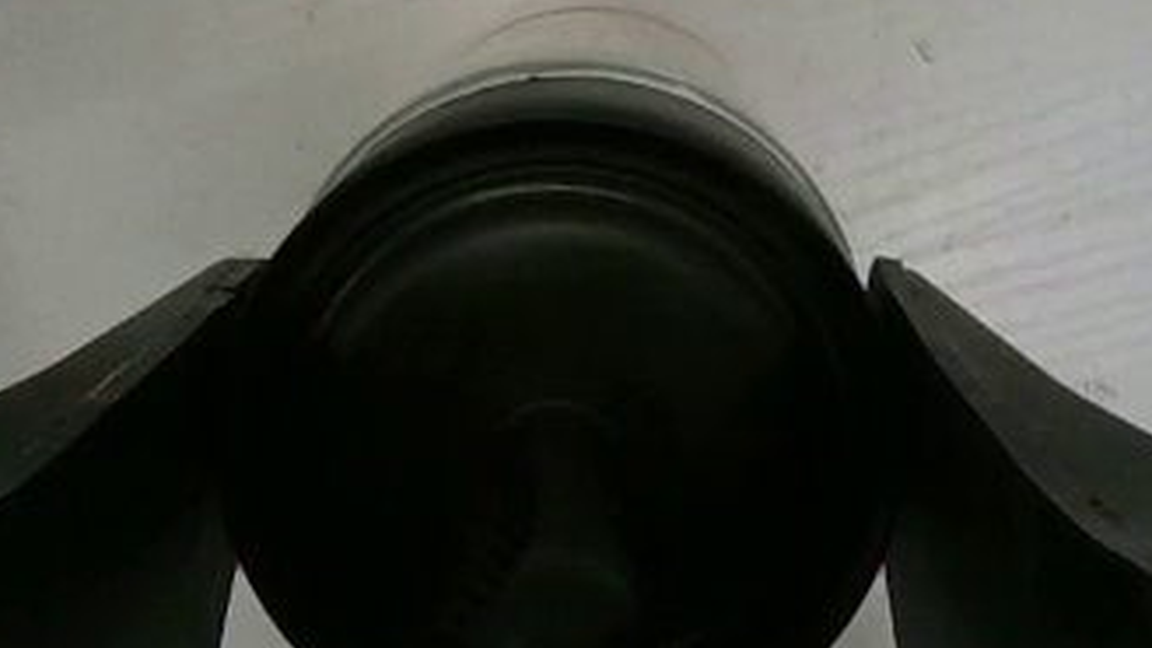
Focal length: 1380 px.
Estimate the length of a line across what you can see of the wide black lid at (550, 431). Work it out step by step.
Physical span ~ 5.8 cm
Edge pixels: (229, 462), (874, 400)
Apparent span = sqrt((874 - 229)**2 + (462 - 400)**2) = 648 px
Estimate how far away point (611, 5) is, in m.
0.223
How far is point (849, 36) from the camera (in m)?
0.224
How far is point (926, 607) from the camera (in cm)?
11.5
